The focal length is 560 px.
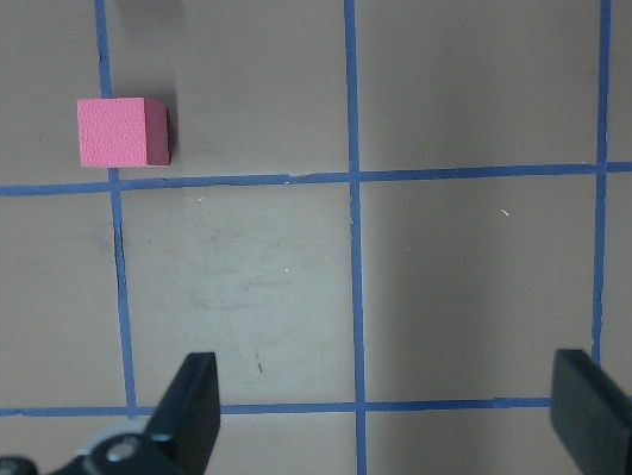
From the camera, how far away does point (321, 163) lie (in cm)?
54.4

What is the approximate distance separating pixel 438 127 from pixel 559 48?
0.135 m

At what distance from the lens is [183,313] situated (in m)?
0.578

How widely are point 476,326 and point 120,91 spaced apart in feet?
1.384

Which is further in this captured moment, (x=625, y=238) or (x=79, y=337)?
(x=79, y=337)

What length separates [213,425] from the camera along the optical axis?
0.141 metres

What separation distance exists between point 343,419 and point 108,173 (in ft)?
1.132

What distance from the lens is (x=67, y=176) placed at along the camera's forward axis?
56.6cm

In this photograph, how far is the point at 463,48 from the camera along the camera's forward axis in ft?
1.698

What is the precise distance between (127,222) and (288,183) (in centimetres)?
16.6

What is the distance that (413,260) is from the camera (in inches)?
21.71

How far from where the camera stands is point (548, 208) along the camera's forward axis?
53.4 cm

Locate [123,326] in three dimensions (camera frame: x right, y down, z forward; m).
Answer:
(-0.198, 0.092, 0.585)

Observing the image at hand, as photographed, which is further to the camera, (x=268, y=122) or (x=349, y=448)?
(x=349, y=448)

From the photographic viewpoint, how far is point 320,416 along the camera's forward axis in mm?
583

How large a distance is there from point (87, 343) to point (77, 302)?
0.143 ft

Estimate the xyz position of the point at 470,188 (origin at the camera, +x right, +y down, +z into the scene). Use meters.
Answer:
(0.151, -0.048, 0.536)

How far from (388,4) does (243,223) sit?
9.94 inches

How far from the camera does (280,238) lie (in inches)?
21.99

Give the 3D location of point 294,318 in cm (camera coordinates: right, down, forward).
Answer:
(-2.2, 8.2, 57.0)
